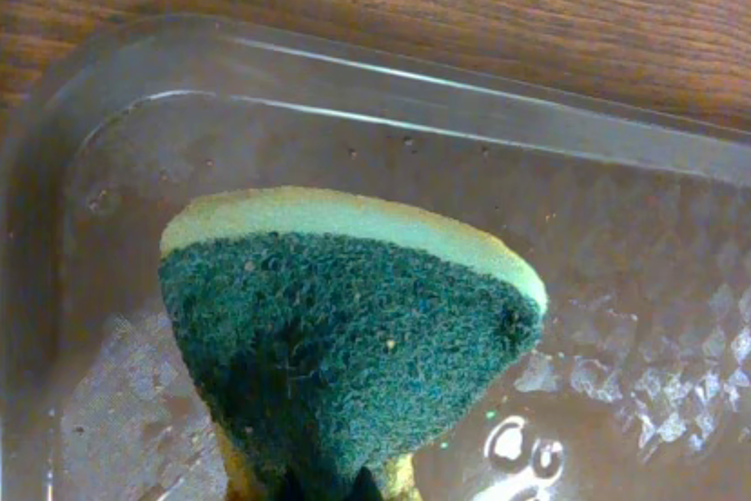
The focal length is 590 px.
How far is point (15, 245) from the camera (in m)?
0.142
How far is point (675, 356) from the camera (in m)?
0.234
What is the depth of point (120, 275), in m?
0.153
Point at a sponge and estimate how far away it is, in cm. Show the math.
Pixel: (354, 307)
Endpoints: (290, 469), (379, 200)
Size in the image = √((379 - 290)² + (469 - 200)²) = 283 px
Actual size ≈ 4.4 cm
Distance = focal length × actual size / size in the image = 590 × 4.4 / 283 = 9.2 cm
